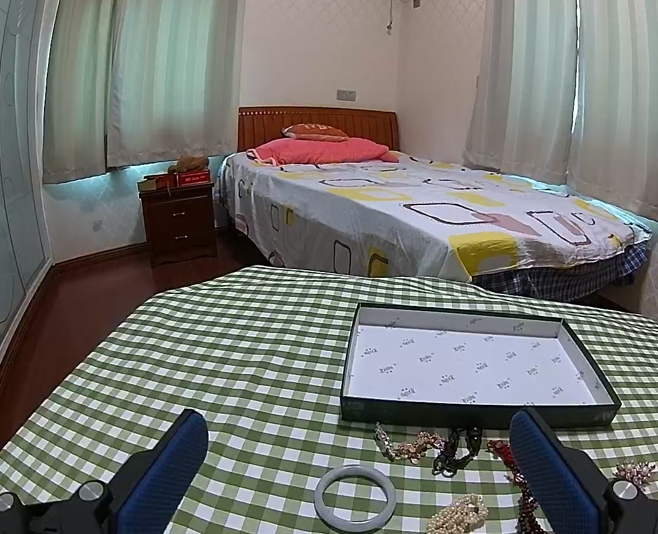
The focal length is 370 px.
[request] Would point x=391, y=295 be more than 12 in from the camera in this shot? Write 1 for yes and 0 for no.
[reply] 1
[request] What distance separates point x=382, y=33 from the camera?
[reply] Point x=382, y=33 has a depth from the camera of 265.8 cm.
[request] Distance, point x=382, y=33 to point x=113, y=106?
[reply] Measured point to point, point x=382, y=33 and point x=113, y=106 are 217.3 cm apart.
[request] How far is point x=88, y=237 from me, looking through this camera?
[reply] The distance from the camera to point x=88, y=237 is 215.3 cm.
